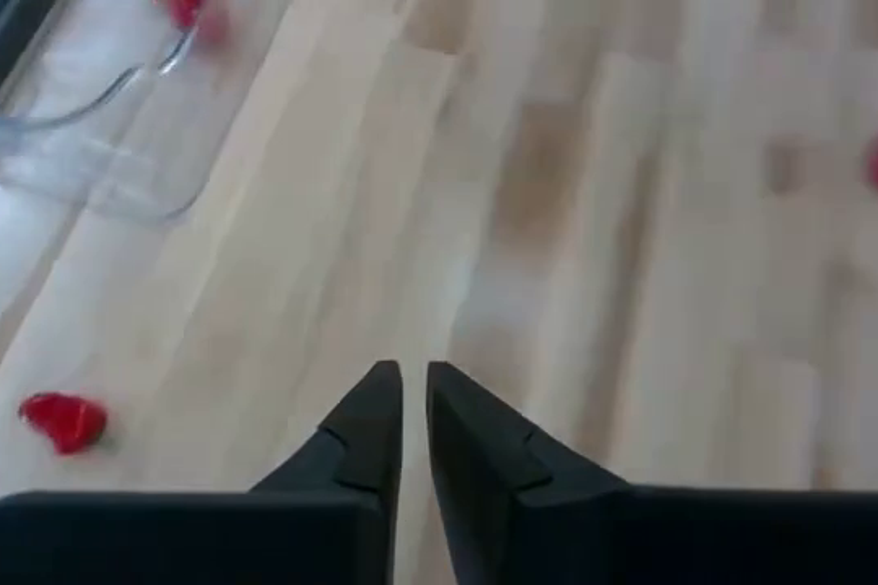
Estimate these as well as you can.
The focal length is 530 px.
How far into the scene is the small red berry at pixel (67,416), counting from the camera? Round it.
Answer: 25 centimeters.
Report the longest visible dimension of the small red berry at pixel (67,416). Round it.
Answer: 3 centimeters.
